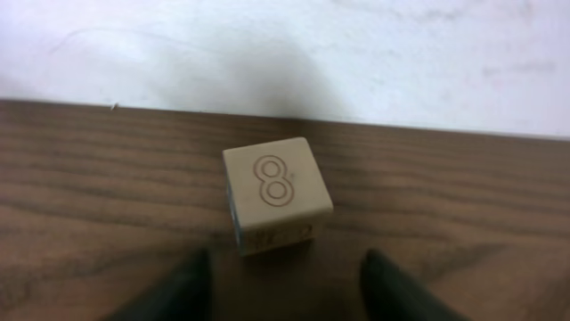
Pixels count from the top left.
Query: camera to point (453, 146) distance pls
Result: 158 mm
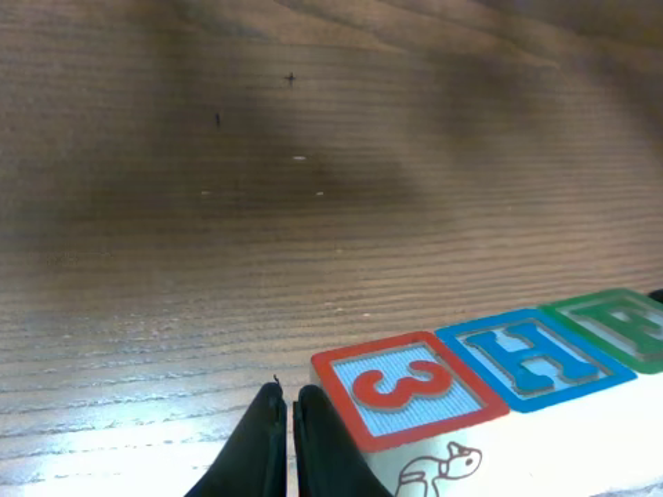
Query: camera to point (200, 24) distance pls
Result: 181 mm
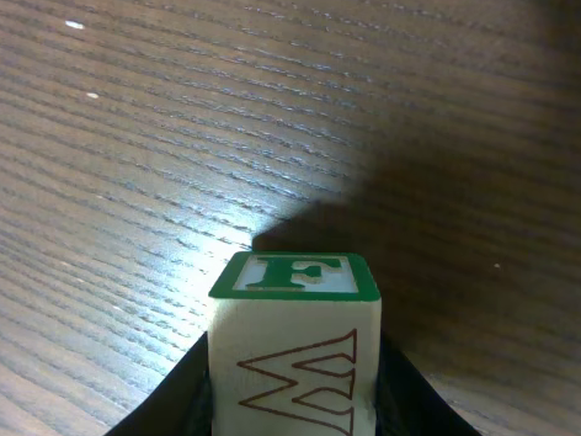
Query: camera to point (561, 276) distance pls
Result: 86 mm
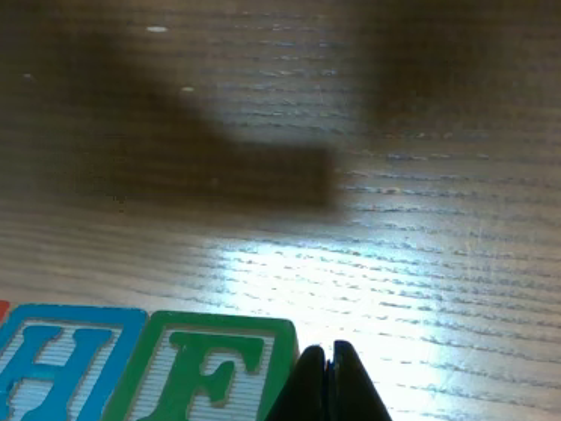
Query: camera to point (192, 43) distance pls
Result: 135 mm
